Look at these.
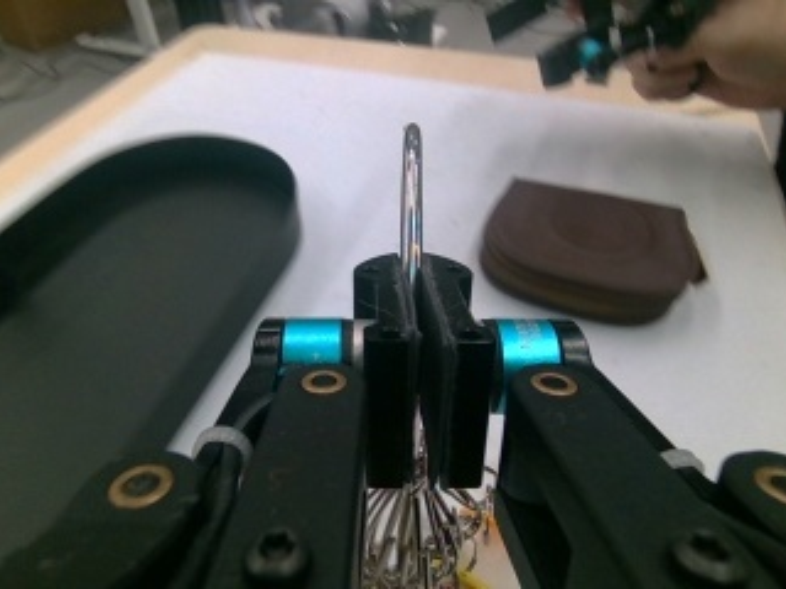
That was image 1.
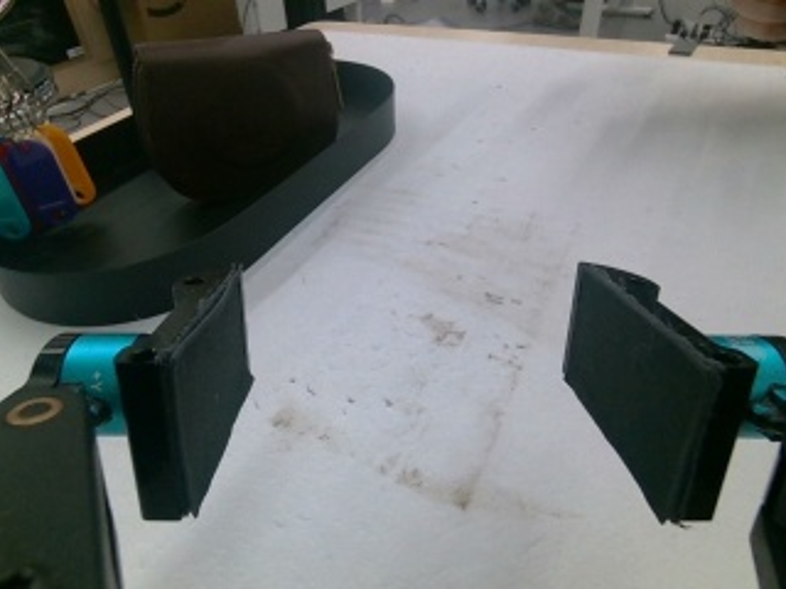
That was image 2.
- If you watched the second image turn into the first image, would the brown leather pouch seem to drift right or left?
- Right
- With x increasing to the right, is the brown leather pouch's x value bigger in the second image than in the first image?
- No
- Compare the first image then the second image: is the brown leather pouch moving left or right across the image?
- Left
